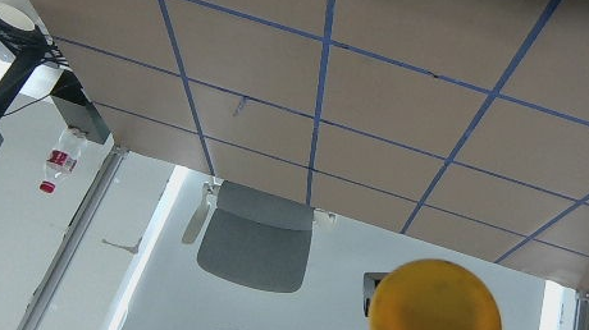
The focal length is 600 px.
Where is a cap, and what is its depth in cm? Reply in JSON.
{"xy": [435, 321], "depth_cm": 18.2}
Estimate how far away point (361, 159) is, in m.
1.12
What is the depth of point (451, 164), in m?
1.04
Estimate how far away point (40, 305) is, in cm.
127.8
